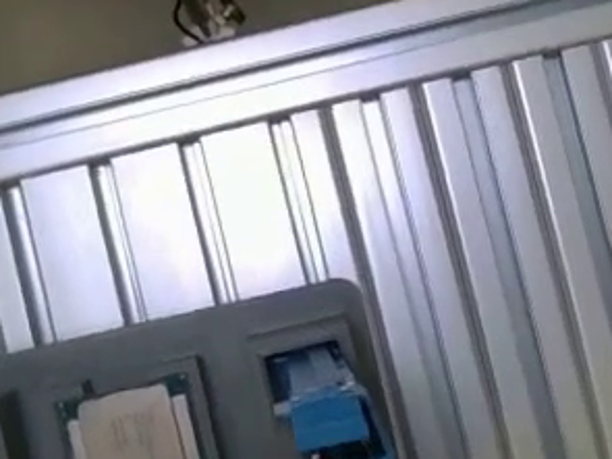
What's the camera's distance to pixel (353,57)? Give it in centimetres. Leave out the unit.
35.0
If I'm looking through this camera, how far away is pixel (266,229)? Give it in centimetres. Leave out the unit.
34.5
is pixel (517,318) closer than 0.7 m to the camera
yes
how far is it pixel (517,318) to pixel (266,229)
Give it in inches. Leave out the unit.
4.4
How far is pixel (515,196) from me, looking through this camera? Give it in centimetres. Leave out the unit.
34.6
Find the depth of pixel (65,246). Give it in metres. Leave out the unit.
0.344
